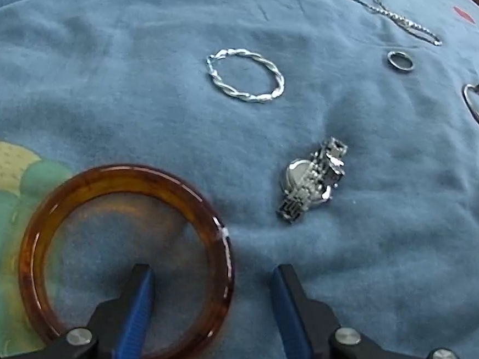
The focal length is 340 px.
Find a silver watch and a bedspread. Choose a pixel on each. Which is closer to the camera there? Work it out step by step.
Silver watch: at (309, 179), depth ≈ 14.1 cm
Bedspread: at (108, 33), depth ≈ 16.9 cm
Comparison: 14.1 < 16.9
Closer to the camera: silver watch
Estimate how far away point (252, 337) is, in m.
0.104
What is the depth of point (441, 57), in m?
0.230
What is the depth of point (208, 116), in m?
0.149
